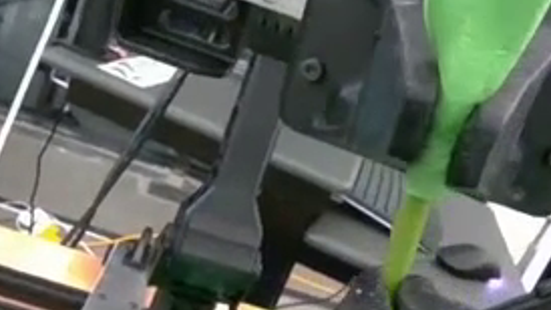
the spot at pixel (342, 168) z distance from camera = 94.3 centimetres
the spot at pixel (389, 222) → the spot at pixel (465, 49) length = 89.0 centimetres
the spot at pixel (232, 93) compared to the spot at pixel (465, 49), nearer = the spot at pixel (465, 49)
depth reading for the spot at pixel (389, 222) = 97.5 centimetres
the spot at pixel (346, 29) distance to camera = 16.9 centimetres
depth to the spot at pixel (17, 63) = 329.8 centimetres
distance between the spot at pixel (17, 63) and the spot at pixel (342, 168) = 274.9 centimetres
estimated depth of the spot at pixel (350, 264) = 87.4 centimetres
